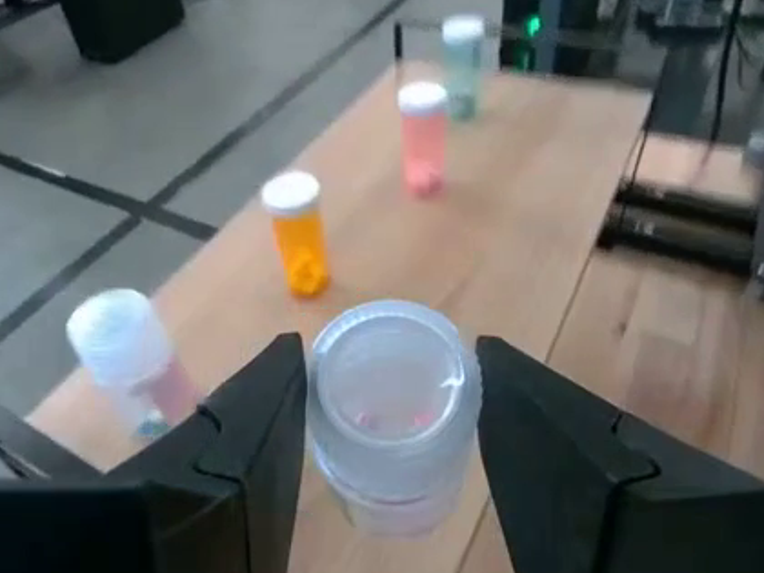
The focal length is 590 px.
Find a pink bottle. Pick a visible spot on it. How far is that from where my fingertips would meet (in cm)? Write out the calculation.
Where the fingertips would meet: at (400, 366), depth ≈ 11.0 cm
Pink bottle: at (421, 95), depth ≈ 31.6 cm
Ahead = object depth − fingertip depth = 31.6 − 11.0 = 20.6 cm
Right of the fingertips ≈ 3.0 cm
Down from the fingertips ≈ -10.9 cm
Total distance = √(ahead² + right² + down²) = √(20.6² + 3.0² + (-10.9)²) = 23.5 cm
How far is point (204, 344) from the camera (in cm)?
28.5
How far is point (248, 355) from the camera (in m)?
0.277
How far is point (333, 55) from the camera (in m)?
2.792
